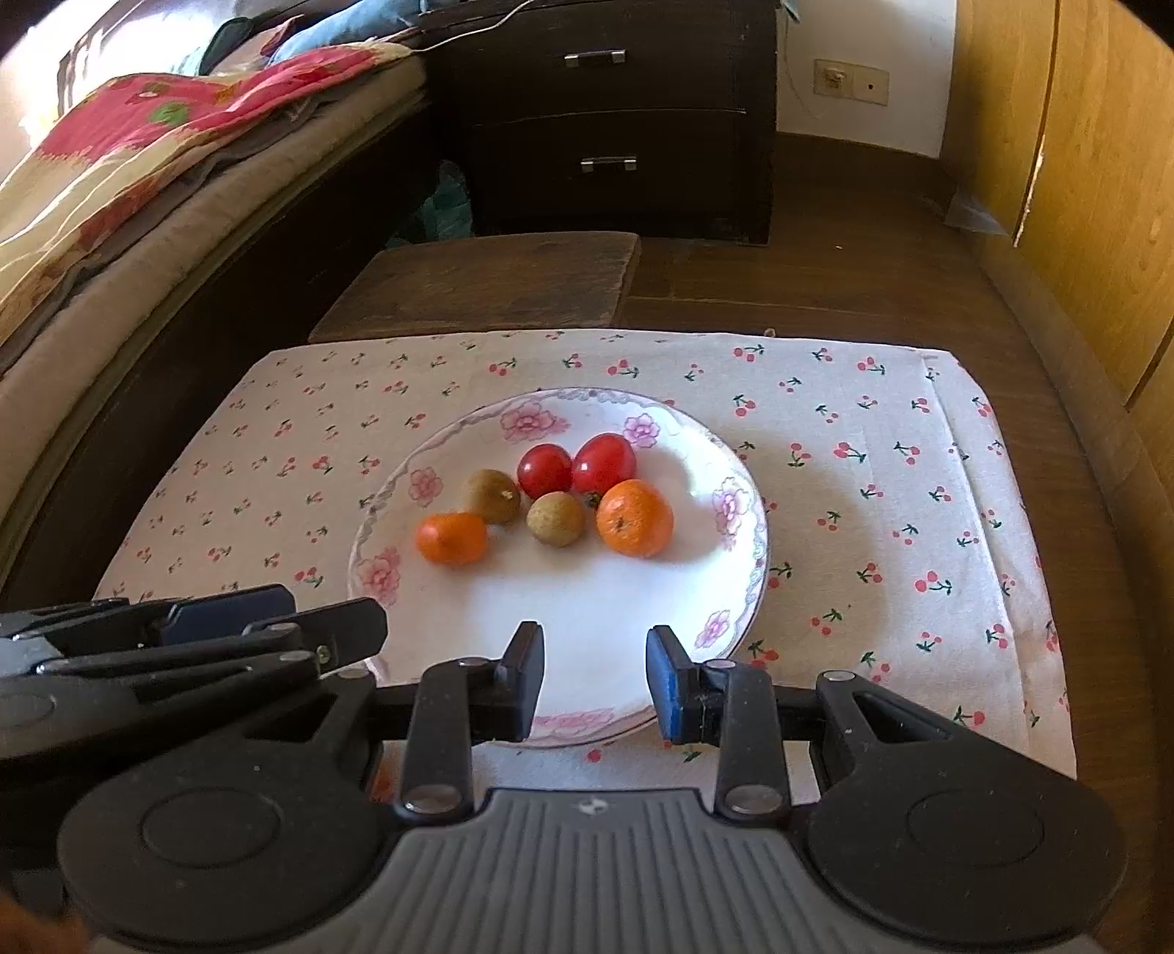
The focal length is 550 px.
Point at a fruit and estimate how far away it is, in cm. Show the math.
Position in the image: (548, 503)
Edges: (529, 507), (585, 531)
Apparent span = √((585 - 529)² + (531 - 507)²) = 61 px
Actual span ≈ 2.8 cm
Depth = focal length · actual span / apparent span = 550 · 2.8 / 61 = 25.2 cm
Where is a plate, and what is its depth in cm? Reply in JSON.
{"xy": [587, 660], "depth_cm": 22.3}
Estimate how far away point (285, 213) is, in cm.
47.7
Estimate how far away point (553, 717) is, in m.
0.200
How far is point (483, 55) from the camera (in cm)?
63.8
